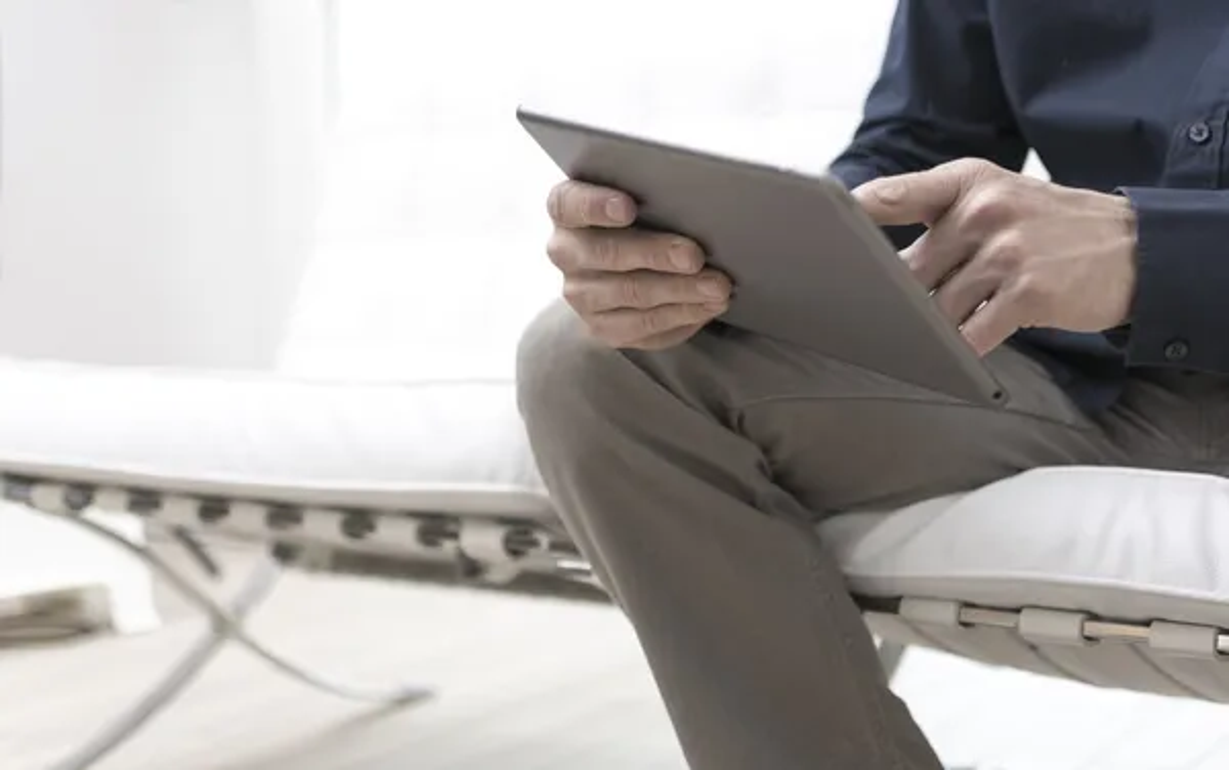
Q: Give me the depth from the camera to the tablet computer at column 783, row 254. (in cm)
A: I'd estimate 115.0 cm.
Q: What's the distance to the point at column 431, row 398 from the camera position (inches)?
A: 59.7 in.
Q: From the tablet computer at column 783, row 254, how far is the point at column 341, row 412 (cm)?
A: 46.9 cm or so.
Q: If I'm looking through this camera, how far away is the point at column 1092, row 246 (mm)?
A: Roughly 1188 mm from the viewpoint.
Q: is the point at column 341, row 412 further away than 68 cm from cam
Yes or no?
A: yes
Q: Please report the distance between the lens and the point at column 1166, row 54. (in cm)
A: The depth is 138.7 cm.
